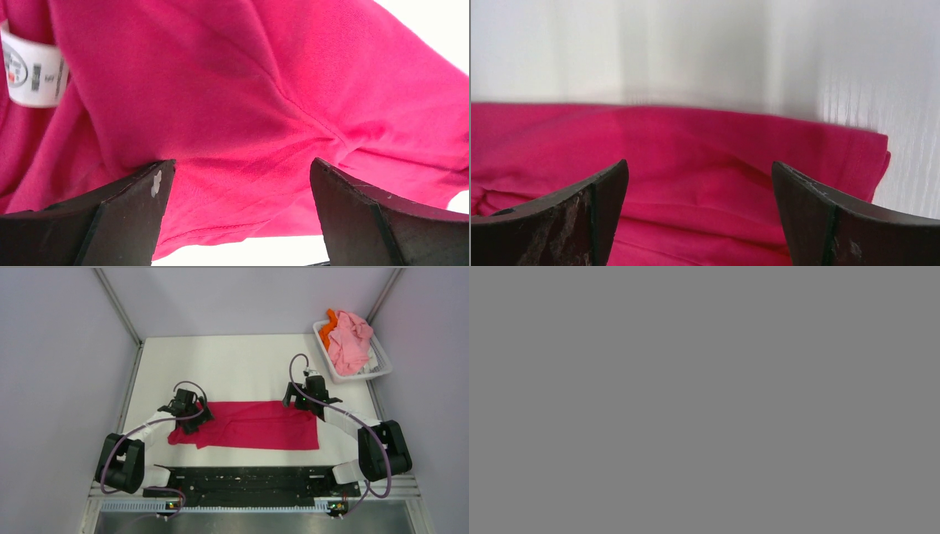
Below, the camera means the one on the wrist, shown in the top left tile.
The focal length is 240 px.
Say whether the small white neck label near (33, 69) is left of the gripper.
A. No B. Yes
B.
